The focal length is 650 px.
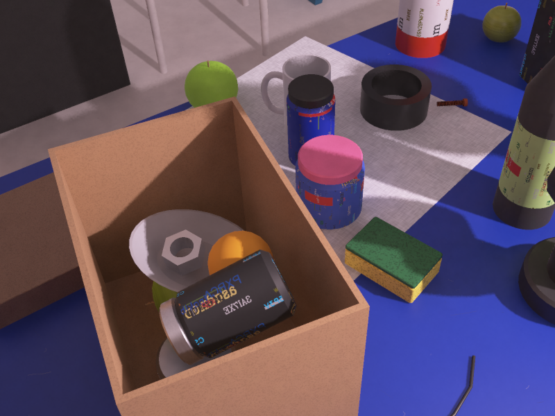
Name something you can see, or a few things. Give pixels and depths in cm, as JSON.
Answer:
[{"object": "bolt", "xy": [454, 102], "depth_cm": 101.4}, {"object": "nut", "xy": [179, 245], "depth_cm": 68.3}, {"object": "sponge", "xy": [393, 258], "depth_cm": 76.9}]

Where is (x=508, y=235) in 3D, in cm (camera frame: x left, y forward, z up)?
(-29.7, 83.4, -3.5)

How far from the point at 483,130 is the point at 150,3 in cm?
147.2

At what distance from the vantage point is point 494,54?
3.665 ft

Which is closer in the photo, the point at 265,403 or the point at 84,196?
the point at 265,403

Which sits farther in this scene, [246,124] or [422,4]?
[422,4]

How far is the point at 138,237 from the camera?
2.238 feet

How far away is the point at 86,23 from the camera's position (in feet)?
6.75

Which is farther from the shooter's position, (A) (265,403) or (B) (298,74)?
(B) (298,74)

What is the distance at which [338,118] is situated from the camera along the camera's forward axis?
3.319ft

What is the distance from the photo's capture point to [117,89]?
2268 millimetres

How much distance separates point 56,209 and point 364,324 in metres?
0.49

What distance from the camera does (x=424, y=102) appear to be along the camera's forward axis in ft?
3.18

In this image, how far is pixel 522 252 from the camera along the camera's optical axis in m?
0.81

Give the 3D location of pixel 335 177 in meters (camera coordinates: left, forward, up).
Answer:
(-0.070, 0.783, 0.037)

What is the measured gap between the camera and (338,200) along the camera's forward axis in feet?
2.65

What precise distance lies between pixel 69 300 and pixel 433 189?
0.50 metres

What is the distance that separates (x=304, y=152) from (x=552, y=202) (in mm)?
315
